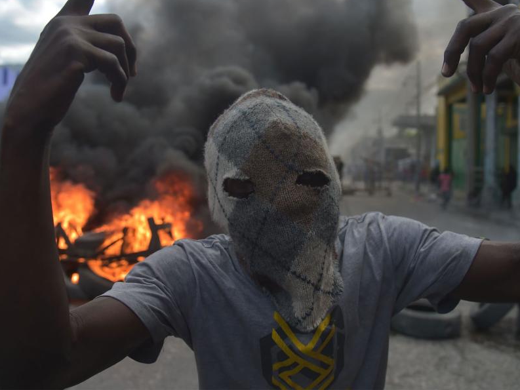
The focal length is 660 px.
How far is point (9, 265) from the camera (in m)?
0.741
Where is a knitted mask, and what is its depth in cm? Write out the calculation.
Pixel: (277, 201)
Edge pixels: (248, 93), (313, 327)
Span in the image = sqrt((313 - 248)**2 + (327 - 93)**2) = 243 px
Real span ~ 35.0 cm
Distance = focal length * real span / span in the image = 660 * 35.0 / 243 = 95.1 cm
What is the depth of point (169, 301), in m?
0.909
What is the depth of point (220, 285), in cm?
94.1
